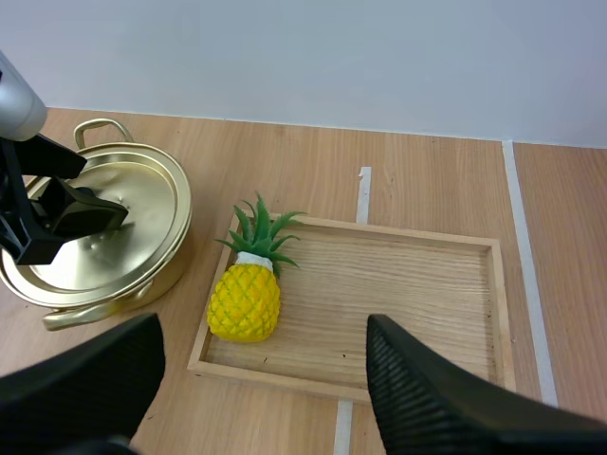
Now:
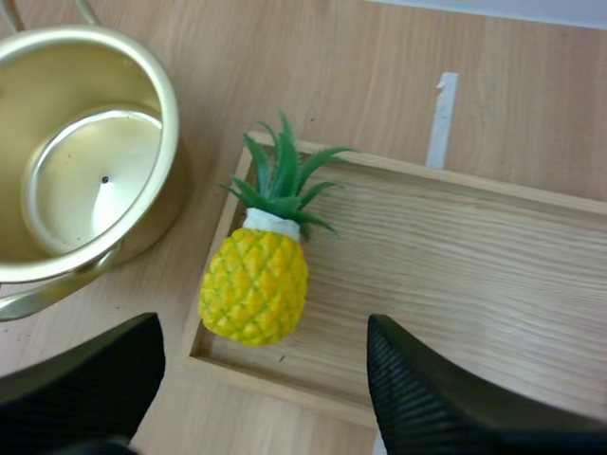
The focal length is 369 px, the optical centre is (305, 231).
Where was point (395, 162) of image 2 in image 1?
[332, 221]
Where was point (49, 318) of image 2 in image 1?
hidden
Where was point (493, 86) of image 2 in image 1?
[394, 173]
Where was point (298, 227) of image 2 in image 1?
[271, 263]
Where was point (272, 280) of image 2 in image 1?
[257, 291]
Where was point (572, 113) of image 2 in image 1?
[444, 186]
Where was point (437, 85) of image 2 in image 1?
[359, 175]
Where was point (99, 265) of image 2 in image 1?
[138, 295]
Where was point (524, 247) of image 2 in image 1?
[423, 269]
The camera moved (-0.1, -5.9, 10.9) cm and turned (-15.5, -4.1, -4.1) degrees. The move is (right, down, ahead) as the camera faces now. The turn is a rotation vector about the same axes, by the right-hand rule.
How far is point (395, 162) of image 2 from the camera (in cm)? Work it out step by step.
Same point in image 1: (332, 221)
Lens distortion: small
Without the rotation = (332, 221) rotated by (15.5, 4.1, 4.1) degrees = (365, 120)
Parallax in y = 120 - 162 = -42 px
Pixels from centre = 120 - 231 = -111 px
Depth = (focal length * move down - pixels from centre * move ahead) / parallax = (369 * (-5.9) - (-111) * 10.9) / (-42) = (-2177.1 - (-1209.9)) / (-42) = -967.2 / (-42) = 23.0 cm
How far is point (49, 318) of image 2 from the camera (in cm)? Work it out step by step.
Same point in image 1: hidden, so can't triangulate
Depth by eye: about 25.7 cm
